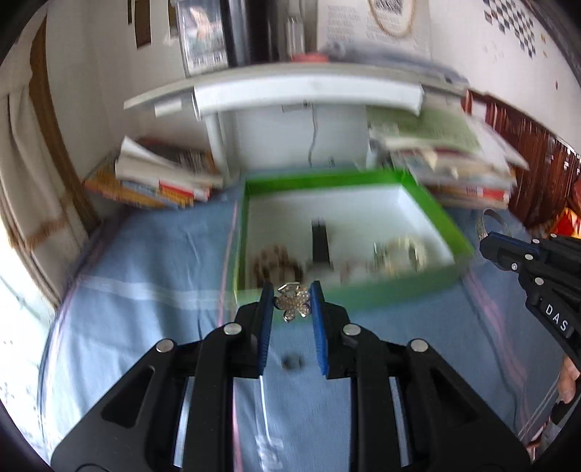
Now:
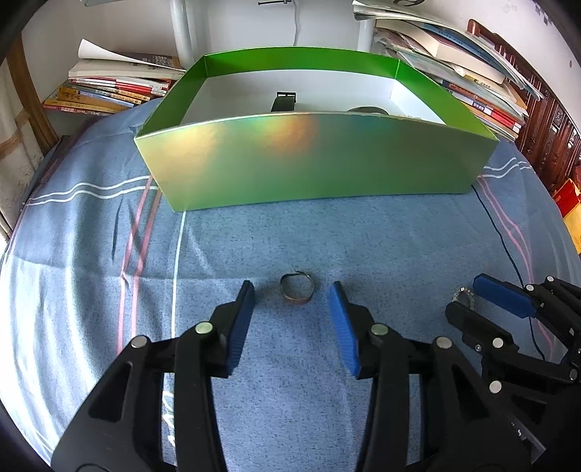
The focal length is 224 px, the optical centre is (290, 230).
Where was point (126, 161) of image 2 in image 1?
[190, 269]
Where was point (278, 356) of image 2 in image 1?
[330, 410]
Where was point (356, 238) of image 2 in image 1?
hidden
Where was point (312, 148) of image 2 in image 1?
[347, 297]
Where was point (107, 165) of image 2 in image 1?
[169, 269]
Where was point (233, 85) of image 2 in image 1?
[272, 208]
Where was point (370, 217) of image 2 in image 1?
[382, 323]
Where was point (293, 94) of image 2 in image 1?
[323, 224]
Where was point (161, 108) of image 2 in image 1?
[239, 260]
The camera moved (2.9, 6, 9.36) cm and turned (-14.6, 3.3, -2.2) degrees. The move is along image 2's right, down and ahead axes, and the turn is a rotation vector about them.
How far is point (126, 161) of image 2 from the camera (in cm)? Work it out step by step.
Match in image 1: (190, 269)
Lens distortion: too large to triangulate
Depth by eye ≈ 19.9 cm
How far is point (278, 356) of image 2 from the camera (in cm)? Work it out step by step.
Match in image 1: (330, 410)
Lens distortion: too large to triangulate
Depth by eye ≈ 10.8 cm
